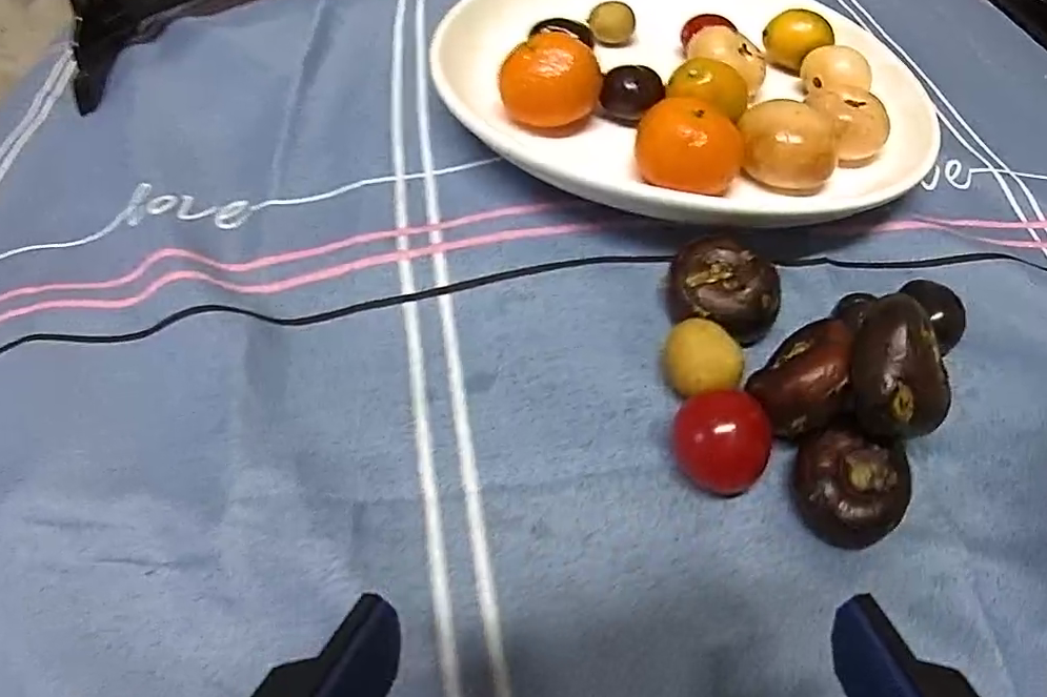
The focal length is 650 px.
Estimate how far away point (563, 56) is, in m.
0.25
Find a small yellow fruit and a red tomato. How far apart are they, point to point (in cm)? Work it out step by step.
Small yellow fruit: at (698, 360), depth ≈ 20.7 cm
Red tomato: at (721, 430), depth ≈ 18.9 cm
Gap in the image plane ≈ 2.3 cm
Depth gap = 20.7 - 18.9 = 1.8 cm
Straight-line distance = sqrt(gap in the image plane^2 + depth gap^2) = sqrt(2.3^2 + 1.8^2) = 2.9 cm
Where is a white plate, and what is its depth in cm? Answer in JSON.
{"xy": [657, 3], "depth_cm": 33.9}
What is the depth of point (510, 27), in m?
0.31
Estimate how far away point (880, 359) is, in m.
0.17
